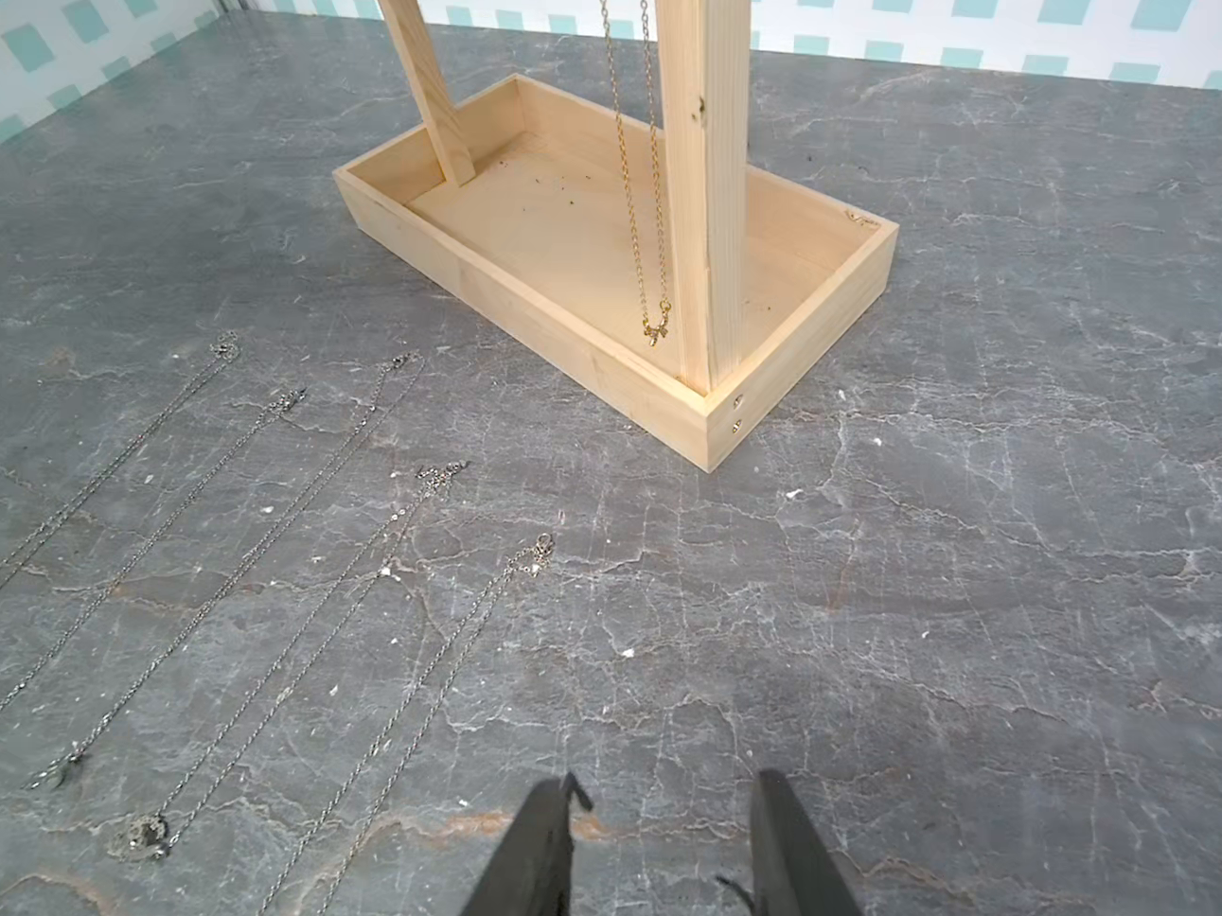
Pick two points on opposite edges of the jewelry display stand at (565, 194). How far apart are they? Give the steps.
Actual span ≈ 29.0 cm
Opposite edges: (343, 194), (824, 194)
Span in pixels = 824 − 343 = 481 px
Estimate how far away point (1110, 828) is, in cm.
19.7
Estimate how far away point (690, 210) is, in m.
0.219
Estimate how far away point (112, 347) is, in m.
0.373
